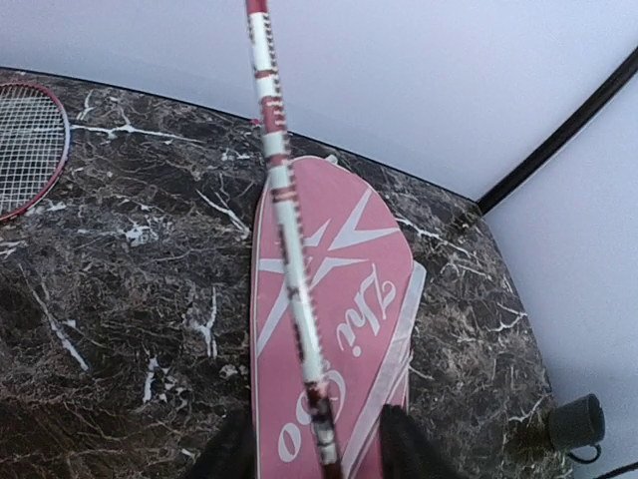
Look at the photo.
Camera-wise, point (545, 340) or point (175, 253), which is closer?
point (175, 253)
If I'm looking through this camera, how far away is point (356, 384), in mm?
319
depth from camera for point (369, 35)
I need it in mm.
441
